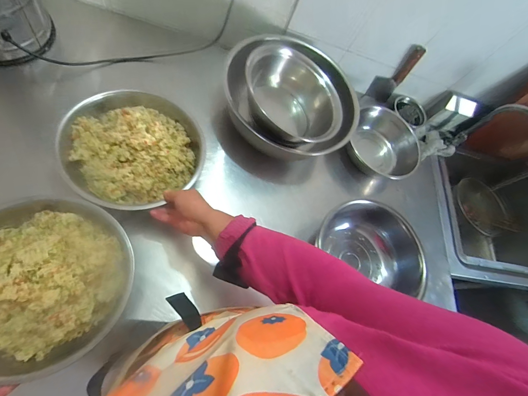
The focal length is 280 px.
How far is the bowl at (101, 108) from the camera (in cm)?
60.0
